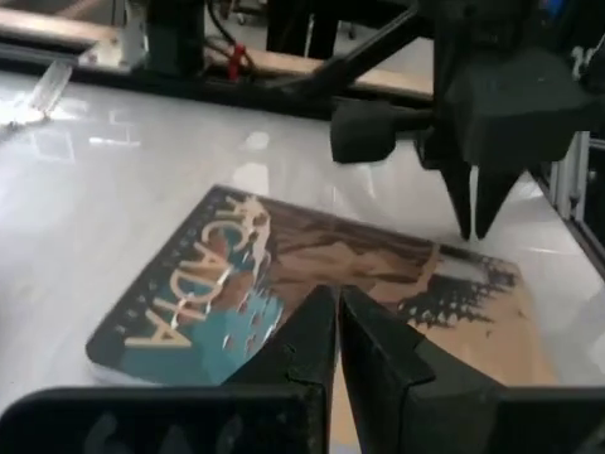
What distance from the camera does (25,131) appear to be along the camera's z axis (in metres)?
0.334

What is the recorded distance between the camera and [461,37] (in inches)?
8.31

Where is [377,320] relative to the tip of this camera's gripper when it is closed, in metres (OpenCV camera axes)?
(0.006, -0.002, -0.028)

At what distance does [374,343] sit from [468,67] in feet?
0.583

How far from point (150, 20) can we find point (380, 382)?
1.385ft

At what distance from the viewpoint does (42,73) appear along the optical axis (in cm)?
42.0

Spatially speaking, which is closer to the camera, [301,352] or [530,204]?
[301,352]

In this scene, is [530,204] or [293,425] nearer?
[293,425]

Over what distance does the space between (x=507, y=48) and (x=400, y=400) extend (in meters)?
0.201

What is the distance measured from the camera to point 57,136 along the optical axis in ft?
1.099

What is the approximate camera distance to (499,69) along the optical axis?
0.193 m

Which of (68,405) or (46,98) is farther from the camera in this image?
(46,98)

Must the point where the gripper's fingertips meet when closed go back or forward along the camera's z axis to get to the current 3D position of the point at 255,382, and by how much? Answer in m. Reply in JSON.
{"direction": "back", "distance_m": 0.051}

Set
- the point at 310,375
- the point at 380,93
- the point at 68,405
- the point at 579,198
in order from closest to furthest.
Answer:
1. the point at 68,405
2. the point at 310,375
3. the point at 579,198
4. the point at 380,93

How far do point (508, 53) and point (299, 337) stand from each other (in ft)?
0.633

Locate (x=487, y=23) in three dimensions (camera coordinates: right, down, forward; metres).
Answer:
(0.091, -0.101, 0.202)

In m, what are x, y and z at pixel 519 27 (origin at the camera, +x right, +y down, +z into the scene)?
(0.106, -0.097, 0.198)

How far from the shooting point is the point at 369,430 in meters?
0.076

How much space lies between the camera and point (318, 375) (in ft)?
0.198

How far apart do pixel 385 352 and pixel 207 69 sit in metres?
0.438

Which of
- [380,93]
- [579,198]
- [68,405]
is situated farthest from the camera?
[380,93]

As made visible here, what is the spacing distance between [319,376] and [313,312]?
0.089 feet

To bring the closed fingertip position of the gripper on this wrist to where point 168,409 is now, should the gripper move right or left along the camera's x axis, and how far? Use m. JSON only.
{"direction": "left", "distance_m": 0.021}

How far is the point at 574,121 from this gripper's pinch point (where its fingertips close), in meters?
0.141

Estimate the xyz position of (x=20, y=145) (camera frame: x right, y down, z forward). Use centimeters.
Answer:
(-22.3, -6.4, 31.8)

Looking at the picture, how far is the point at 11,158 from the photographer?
303mm

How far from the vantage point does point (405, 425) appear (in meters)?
0.058
